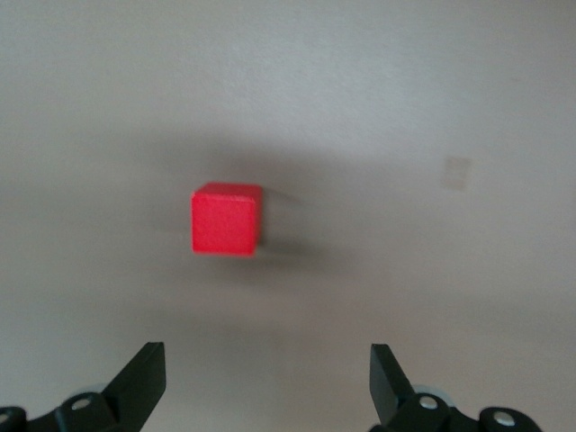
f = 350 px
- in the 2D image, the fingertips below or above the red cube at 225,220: below
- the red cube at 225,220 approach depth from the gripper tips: 0.109 m
